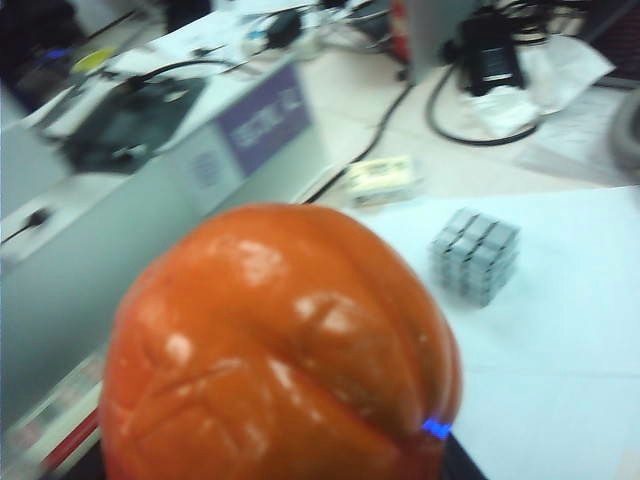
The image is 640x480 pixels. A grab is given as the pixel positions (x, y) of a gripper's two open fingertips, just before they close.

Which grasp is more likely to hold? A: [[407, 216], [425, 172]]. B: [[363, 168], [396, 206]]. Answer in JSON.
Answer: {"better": "B", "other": "slips"}

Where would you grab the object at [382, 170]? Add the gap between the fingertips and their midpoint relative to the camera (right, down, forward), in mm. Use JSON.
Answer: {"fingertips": [[346, 189], [418, 174]], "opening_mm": 90, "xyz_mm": [66, -73, 561]}

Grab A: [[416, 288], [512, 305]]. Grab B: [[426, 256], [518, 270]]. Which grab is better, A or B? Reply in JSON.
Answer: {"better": "B", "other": "slips"}

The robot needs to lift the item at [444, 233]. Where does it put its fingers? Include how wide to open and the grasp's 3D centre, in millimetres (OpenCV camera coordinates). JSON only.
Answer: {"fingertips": [[428, 253], [524, 260]], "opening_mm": 87, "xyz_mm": [140, 15, 435]}

